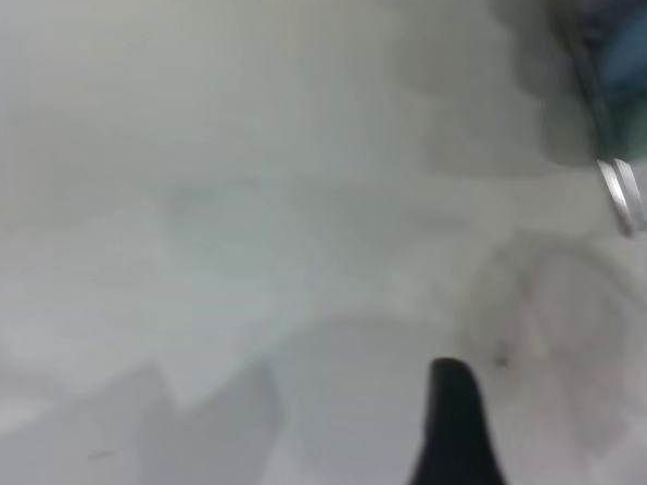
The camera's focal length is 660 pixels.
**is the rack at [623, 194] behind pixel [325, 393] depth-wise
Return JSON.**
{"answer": true}

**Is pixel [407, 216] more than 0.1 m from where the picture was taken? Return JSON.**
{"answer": true}

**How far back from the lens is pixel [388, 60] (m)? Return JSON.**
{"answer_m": 0.28}

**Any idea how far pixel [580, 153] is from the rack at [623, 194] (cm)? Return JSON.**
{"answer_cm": 3}

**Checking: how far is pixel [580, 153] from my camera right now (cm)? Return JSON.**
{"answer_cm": 35}

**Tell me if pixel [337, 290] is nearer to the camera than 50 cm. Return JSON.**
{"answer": true}

